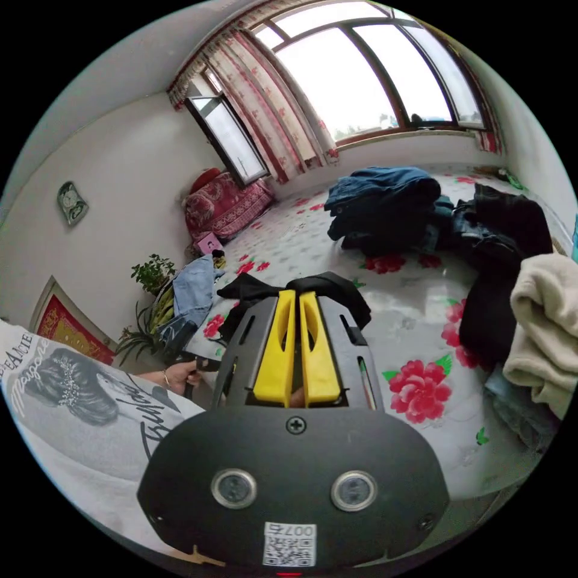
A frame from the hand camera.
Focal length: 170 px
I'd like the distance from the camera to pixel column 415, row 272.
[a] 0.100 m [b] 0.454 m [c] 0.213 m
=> b
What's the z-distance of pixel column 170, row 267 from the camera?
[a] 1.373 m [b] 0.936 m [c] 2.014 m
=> a
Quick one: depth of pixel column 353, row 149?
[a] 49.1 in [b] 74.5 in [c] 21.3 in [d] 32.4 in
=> a
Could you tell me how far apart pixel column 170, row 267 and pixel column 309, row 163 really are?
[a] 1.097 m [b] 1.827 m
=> b
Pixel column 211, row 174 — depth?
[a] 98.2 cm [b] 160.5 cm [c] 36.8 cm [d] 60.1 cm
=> b
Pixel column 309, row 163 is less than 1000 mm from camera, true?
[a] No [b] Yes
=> a
